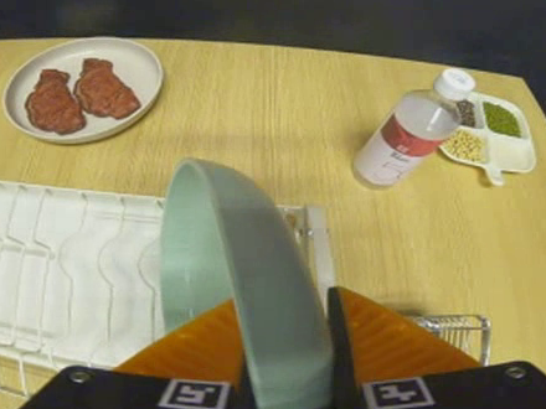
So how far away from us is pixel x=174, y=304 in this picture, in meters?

0.240 m

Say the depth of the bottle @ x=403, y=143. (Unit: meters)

0.332 m

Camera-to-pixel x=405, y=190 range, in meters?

0.429 m

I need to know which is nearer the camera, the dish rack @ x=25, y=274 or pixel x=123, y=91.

the dish rack @ x=25, y=274

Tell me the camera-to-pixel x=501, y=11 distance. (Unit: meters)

0.444 m

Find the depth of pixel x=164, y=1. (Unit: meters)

0.448 m

